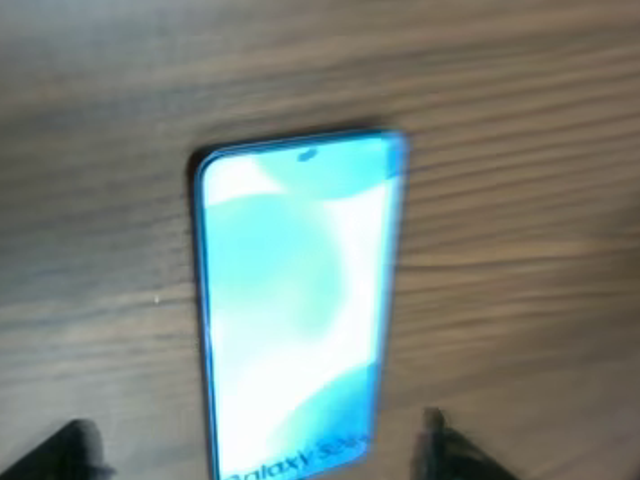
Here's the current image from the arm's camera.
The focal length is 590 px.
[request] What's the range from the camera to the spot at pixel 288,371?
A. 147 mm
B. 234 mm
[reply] B. 234 mm
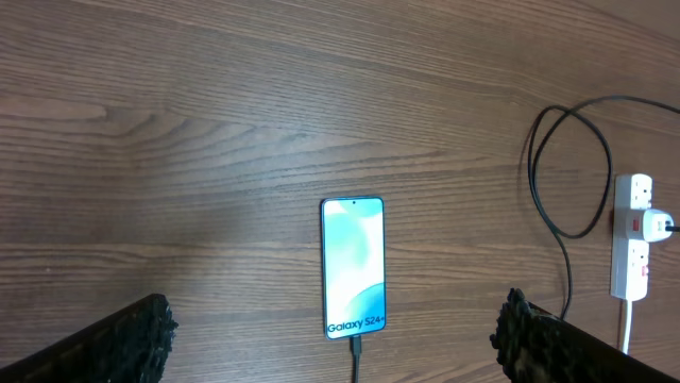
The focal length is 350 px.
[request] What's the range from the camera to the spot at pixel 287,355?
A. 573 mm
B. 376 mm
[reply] B. 376 mm
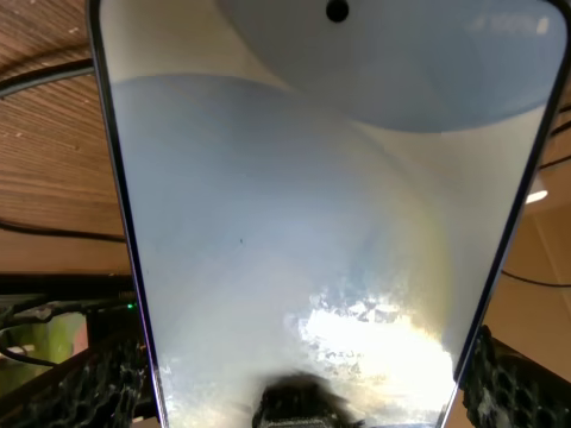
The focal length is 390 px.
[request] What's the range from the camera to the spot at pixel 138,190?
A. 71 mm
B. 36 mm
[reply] A. 71 mm
